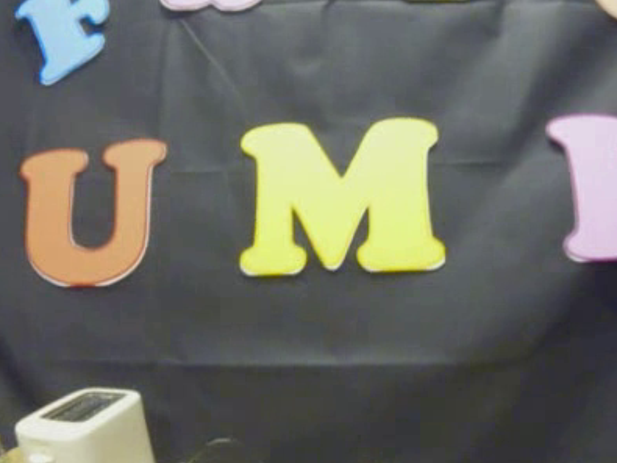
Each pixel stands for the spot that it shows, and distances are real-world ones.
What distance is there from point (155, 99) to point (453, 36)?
59.0 cm

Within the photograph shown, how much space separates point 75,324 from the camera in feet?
2.860

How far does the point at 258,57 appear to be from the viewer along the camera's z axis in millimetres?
946

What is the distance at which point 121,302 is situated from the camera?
0.883 m

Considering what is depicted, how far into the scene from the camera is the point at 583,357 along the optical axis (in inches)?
30.48

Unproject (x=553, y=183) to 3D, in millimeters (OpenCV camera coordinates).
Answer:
(430, -107, 816)

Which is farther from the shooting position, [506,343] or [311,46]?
[311,46]

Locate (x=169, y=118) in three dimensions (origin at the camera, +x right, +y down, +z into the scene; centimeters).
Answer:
(-26.9, -25.3, 92.9)

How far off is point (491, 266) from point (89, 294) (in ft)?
2.406

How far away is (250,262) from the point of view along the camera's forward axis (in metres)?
0.892

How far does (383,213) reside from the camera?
875 millimetres

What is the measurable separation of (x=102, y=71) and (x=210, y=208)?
16.33 inches

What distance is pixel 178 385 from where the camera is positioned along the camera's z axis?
2.825 feet

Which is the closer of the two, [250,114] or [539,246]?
[539,246]

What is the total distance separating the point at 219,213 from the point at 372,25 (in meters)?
0.510

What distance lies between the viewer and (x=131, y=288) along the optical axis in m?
0.887

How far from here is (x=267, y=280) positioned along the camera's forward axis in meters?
0.877

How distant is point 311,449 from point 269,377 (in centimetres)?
17.2

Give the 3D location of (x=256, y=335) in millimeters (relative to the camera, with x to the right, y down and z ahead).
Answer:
(-93, 206, 866)

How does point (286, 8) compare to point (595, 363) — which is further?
point (286, 8)

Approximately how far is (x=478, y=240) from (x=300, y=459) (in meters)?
0.553
